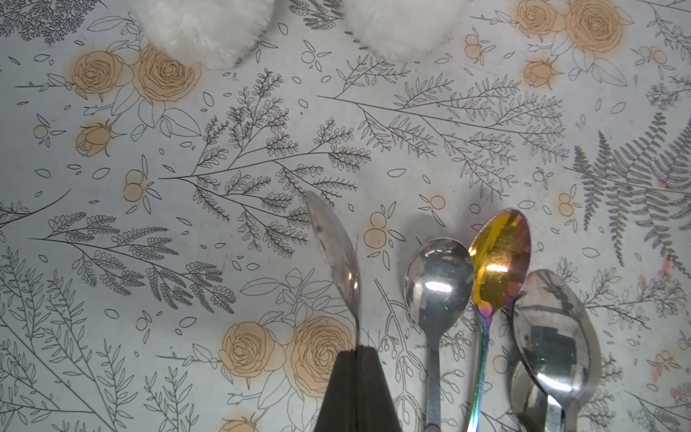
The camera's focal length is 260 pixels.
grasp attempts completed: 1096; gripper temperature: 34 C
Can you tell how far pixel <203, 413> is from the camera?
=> About 13.7 centimetres from the camera.
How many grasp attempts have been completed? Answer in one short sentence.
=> 1096 grasp attempts have been completed.
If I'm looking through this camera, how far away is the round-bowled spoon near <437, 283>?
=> I'd say 13.4 centimetres.
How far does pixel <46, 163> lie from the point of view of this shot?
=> Somewhere near 15.1 centimetres.
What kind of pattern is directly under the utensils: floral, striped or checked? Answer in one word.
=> Floral
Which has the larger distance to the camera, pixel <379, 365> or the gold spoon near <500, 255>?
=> The gold spoon near <500, 255> is further away.
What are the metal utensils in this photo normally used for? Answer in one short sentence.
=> They are normally used for eating, stirring or serving food.
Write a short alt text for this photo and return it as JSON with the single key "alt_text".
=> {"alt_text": "A dark gripper over a floral-patterned surface with several metal spoons, and two fluffy white objects at the top edge."}
